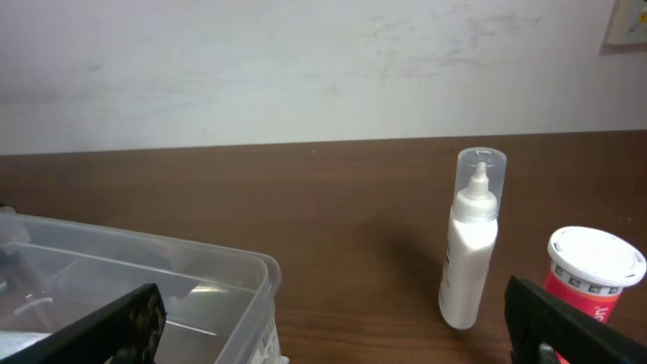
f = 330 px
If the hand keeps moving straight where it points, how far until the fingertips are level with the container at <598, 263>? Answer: ~7.3 cm
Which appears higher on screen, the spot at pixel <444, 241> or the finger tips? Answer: The spot at pixel <444, 241>
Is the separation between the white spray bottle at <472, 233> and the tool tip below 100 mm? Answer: No
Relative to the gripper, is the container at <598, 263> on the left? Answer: No
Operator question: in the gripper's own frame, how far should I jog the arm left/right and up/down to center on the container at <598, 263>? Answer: 15.3 cm to the right, 4.4 cm down
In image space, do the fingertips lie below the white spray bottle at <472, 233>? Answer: Yes
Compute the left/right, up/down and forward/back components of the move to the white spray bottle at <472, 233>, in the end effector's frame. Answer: 10.2 cm to the right, 5.3 cm down, 11.5 cm forward
